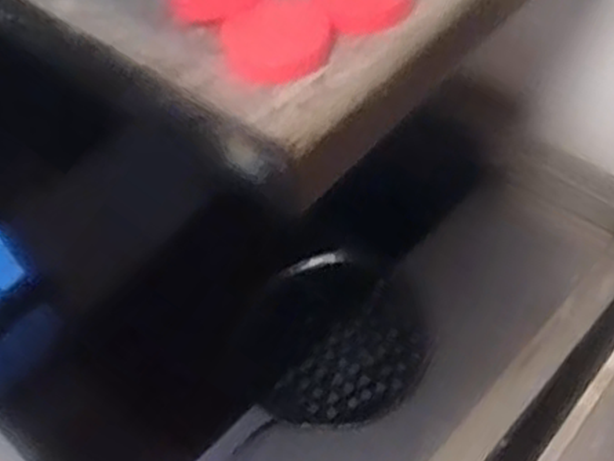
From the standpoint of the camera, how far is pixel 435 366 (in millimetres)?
862

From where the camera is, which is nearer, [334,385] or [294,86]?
[294,86]

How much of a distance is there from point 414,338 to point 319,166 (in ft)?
1.446

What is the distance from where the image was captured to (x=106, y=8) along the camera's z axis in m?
0.576

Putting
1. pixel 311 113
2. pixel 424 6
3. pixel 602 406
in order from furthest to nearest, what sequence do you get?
pixel 602 406 → pixel 424 6 → pixel 311 113

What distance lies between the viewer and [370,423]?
2.696ft

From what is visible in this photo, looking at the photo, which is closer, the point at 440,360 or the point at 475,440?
the point at 475,440

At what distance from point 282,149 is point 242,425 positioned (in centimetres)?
44.2

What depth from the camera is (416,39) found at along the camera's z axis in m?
0.524

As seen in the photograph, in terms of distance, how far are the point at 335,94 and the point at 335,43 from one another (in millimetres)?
40

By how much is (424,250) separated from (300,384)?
223mm

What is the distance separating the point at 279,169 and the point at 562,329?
1.504 ft

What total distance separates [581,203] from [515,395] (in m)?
0.291

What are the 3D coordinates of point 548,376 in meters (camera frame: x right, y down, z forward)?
(0.239, 0.144, 0.780)

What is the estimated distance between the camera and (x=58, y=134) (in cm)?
179.9

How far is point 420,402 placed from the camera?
834 mm

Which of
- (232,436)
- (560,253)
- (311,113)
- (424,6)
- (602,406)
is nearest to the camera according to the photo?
(311,113)

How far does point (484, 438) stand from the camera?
74.9cm

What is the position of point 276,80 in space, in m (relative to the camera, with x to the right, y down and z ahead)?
(-0.018, -0.093, 0.500)

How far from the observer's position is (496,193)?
0.973 meters

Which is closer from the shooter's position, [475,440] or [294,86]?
[294,86]

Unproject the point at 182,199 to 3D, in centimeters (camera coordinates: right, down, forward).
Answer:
(-30.1, -7.6, 199.8)

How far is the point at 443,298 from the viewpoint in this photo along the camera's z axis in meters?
0.913
